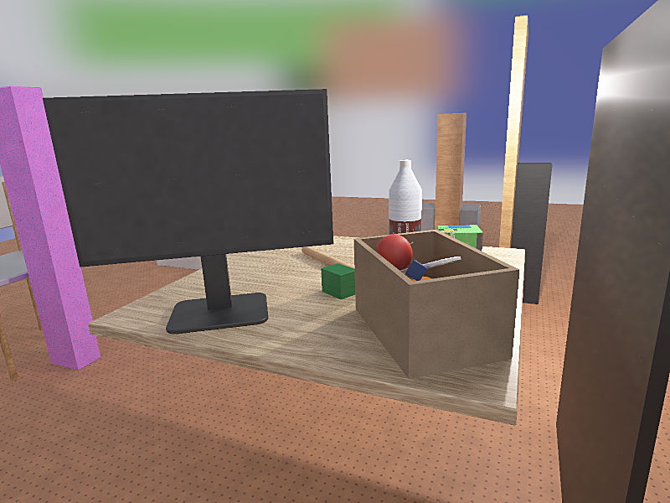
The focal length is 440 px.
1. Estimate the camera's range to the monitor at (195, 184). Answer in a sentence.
The camera's distance to the monitor at (195, 184) comes out to 93.1 cm.
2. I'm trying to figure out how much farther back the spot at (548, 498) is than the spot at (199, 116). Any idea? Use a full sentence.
The camera's distance to the spot at (548, 498) is greater than its distance to the spot at (199, 116) by 35.0 cm.
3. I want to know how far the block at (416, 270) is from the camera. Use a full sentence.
From the viewpoint of this photo, the block at (416, 270) is 82.2 cm away.
